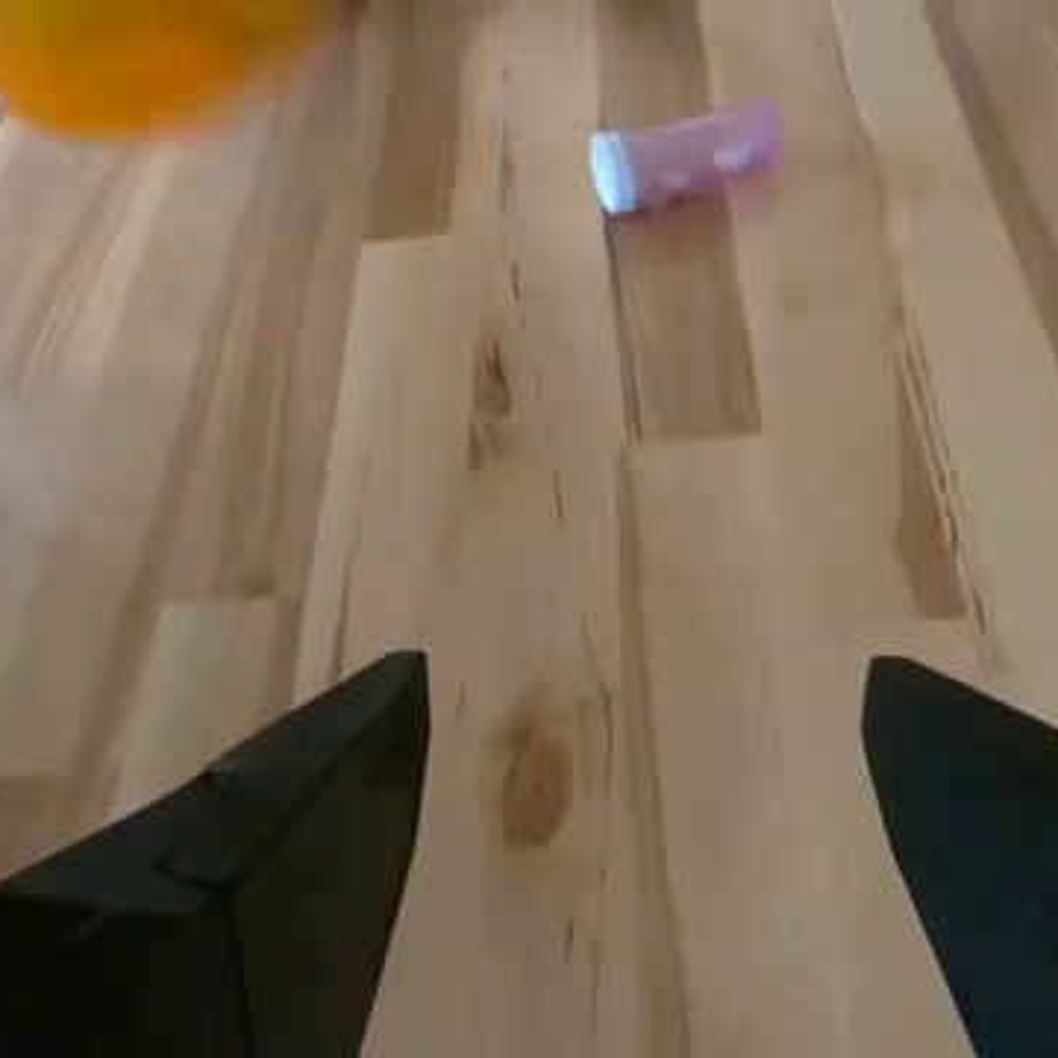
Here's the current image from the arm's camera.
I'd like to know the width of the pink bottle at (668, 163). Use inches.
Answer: ~0.9 in
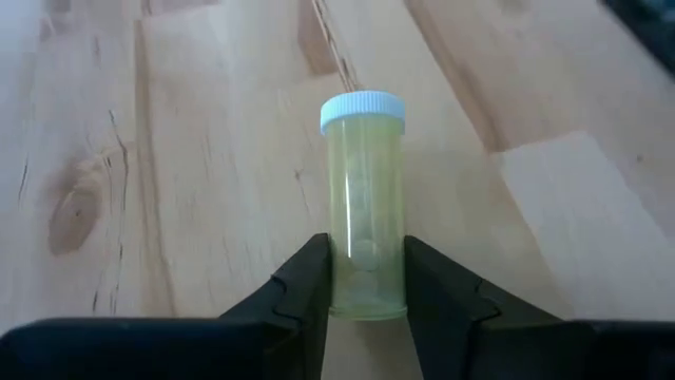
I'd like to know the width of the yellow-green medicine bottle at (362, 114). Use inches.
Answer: ~0.8 in
